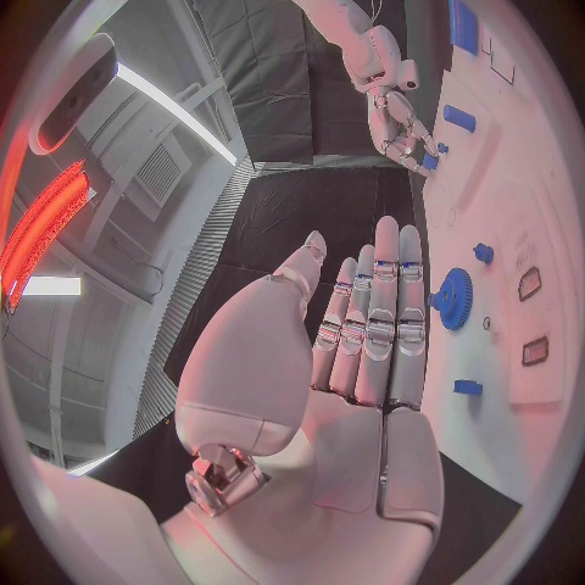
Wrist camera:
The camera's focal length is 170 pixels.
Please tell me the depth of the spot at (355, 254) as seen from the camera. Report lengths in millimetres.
767 mm
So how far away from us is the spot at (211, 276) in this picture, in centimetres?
113.0 cm
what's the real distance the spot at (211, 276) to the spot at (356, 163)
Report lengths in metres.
1.236 m
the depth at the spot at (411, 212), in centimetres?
70.0 cm
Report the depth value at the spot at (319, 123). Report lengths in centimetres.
94.2 cm
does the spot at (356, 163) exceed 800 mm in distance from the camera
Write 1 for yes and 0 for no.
1
